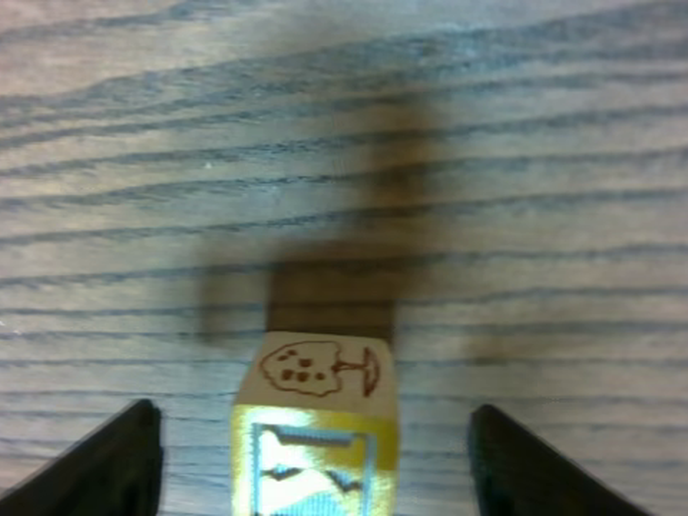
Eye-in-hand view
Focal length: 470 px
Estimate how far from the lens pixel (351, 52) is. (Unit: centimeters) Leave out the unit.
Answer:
9.3
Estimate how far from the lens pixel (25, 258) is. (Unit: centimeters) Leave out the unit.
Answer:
10.8
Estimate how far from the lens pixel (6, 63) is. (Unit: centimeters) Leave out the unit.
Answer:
9.6
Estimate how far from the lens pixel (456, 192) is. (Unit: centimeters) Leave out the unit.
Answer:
10.0
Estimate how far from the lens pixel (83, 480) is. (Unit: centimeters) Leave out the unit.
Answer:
6.3
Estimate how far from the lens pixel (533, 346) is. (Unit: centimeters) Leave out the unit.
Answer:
10.9
